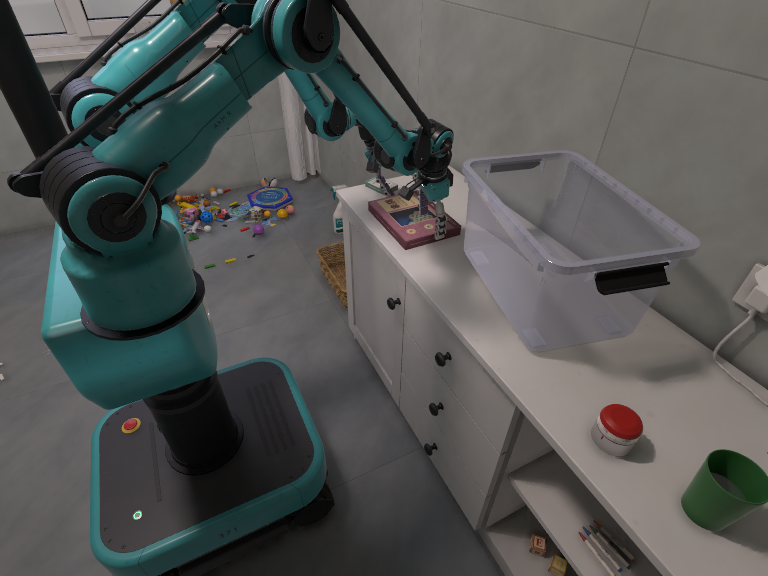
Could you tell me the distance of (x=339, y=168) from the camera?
8.408 ft

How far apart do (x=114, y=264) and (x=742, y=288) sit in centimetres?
100.4

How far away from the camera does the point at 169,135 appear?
1.803 ft

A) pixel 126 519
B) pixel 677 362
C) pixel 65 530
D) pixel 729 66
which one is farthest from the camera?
pixel 65 530

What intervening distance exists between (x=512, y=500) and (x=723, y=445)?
54.3 cm

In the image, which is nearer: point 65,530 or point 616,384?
point 616,384

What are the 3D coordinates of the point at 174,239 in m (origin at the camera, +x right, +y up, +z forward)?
(-0.290, 0.067, 0.616)

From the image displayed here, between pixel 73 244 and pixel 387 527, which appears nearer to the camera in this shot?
pixel 73 244

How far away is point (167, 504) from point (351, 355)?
2.694ft

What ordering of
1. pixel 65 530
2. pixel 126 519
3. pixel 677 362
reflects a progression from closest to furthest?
pixel 677 362 → pixel 126 519 → pixel 65 530

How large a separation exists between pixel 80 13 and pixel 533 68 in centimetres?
213.6

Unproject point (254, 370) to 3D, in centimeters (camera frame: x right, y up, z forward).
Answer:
(-39.8, -25.3, 136.6)

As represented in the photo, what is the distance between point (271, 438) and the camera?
1.186m

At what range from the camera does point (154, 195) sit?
56.5 centimetres

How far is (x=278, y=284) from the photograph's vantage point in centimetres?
206.4

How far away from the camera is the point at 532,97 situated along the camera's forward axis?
3.653ft

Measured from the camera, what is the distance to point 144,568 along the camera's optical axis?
981 millimetres

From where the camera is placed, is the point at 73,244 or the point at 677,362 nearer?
the point at 73,244

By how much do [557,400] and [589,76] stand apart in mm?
687

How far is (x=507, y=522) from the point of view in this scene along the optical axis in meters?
1.172

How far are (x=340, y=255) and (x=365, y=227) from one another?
36.17 inches

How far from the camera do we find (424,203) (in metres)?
1.168

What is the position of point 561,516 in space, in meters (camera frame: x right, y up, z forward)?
(0.366, -0.471, 0.917)
